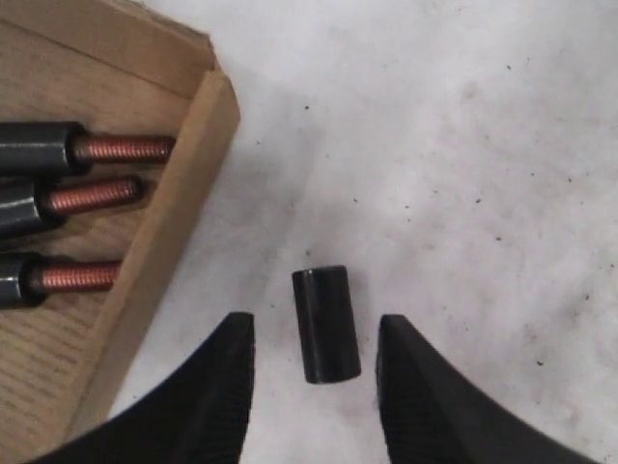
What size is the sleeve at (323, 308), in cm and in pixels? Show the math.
Physical size ≈ 3.4 cm
Opposite edges: (318, 268), (334, 382)
Apparent size = sqrt((334 - 318)^2 + (382 - 268)^2) = 115 px
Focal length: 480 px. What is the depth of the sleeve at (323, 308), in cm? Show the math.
Depth = focal length * physical size / apparent size = 480 * 3.4 / 115 = 14.2 cm
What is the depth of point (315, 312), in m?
0.146
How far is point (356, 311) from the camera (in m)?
0.160
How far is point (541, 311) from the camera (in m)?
0.158
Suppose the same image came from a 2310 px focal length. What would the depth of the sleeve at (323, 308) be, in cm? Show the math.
Depth = focal length * physical size / apparent size = 2310 * 3.4 / 115 = 68.3 cm
